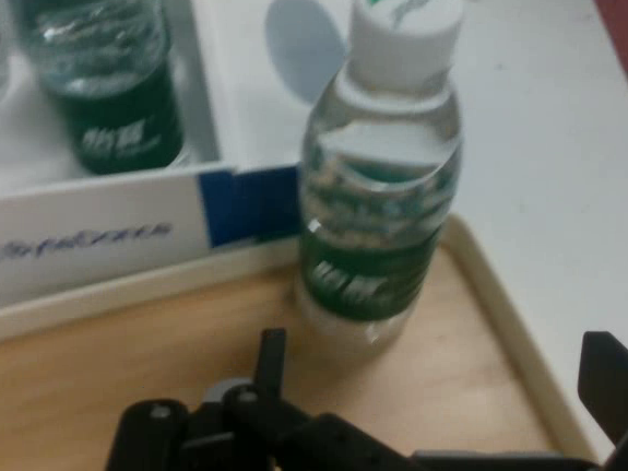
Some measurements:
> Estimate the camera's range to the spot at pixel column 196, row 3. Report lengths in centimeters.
35.1 cm
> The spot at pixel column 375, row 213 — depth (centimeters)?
23.3 cm
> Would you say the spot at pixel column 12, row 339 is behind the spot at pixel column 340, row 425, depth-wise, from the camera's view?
Yes
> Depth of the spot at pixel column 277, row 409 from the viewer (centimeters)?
12.8 cm
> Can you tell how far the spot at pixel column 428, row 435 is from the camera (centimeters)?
31.3 cm
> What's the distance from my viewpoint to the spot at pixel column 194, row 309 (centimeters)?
34.1 cm
